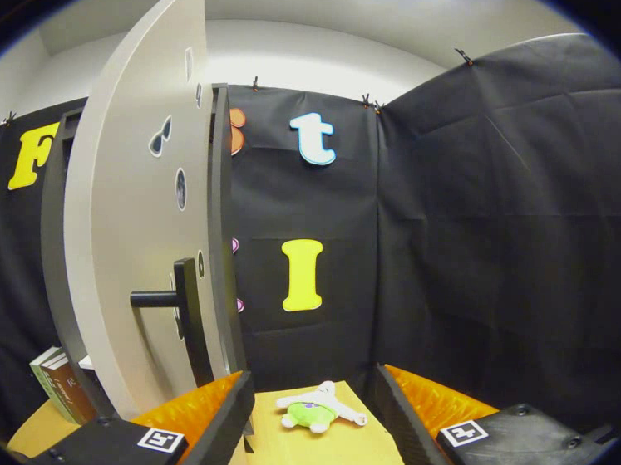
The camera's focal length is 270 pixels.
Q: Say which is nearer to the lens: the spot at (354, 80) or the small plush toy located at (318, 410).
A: The small plush toy located at (318, 410).
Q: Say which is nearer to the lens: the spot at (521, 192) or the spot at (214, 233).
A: The spot at (214, 233).
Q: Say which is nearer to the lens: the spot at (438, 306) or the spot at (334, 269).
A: The spot at (438, 306).
